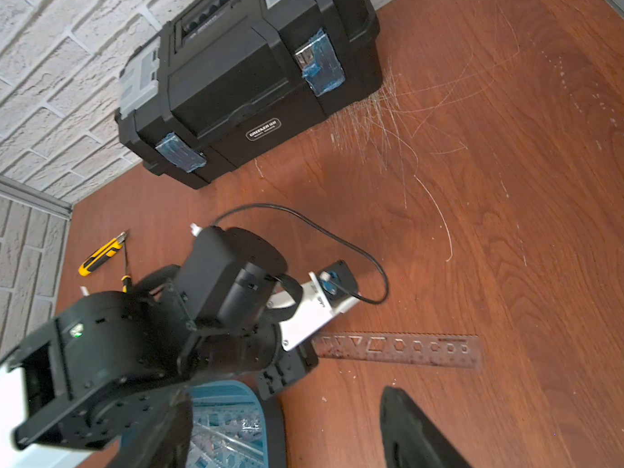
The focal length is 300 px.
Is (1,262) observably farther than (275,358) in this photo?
Yes

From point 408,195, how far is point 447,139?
0.086 meters

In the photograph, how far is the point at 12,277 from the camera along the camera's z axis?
2.258 ft

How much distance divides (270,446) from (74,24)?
0.669 meters

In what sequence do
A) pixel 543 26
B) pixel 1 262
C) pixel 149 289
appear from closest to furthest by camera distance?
pixel 149 289 → pixel 543 26 → pixel 1 262

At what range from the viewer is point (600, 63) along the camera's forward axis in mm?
375

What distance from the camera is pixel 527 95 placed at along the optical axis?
1.300ft

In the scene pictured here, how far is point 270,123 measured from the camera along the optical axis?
0.473m

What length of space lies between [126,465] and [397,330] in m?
0.340

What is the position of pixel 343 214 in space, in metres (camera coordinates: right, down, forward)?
(0.044, -0.026, 0.445)

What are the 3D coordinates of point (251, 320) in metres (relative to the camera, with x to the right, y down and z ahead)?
(-0.043, 0.056, 0.212)

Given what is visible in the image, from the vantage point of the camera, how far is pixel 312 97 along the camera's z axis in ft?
1.492

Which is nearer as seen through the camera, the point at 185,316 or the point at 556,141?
the point at 185,316

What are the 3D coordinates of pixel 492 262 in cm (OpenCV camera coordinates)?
(19.7, 2.9, 35.1)

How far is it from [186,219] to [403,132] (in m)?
0.418

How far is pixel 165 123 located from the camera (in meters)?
0.426

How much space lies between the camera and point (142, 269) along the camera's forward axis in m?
0.594

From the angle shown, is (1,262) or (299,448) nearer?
(299,448)

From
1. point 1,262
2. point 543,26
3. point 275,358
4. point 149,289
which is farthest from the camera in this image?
point 1,262

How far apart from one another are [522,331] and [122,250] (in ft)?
2.338

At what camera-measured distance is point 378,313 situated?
15.03 inches

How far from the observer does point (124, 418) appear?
6.74 inches

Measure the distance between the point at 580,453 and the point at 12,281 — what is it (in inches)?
41.01
